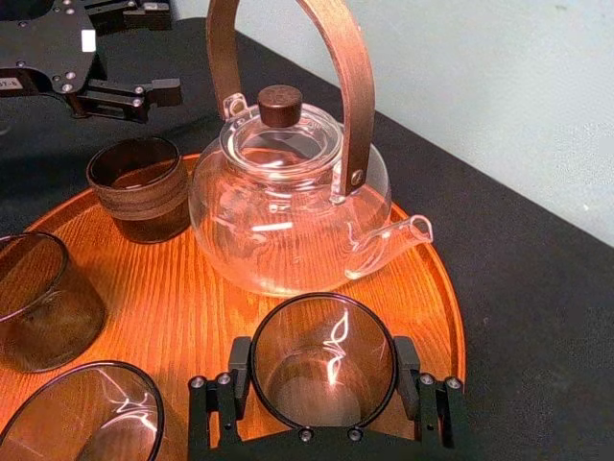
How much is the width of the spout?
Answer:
about 1.8 cm
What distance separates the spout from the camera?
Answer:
about 21.1 cm
